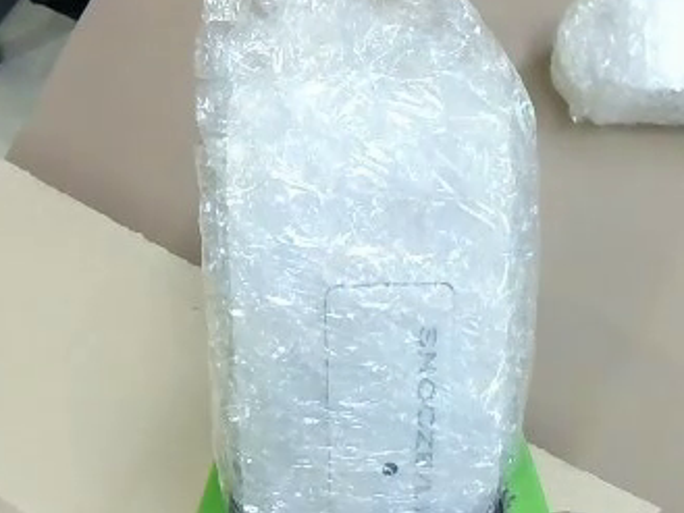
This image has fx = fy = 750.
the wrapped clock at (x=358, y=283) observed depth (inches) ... 4.4
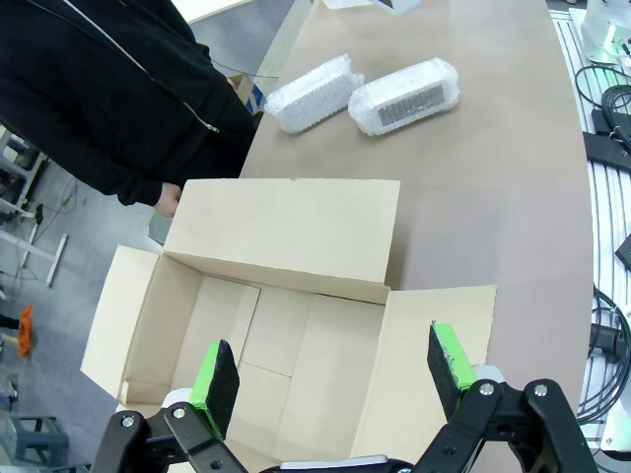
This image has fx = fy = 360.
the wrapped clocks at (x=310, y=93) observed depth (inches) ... 22.2
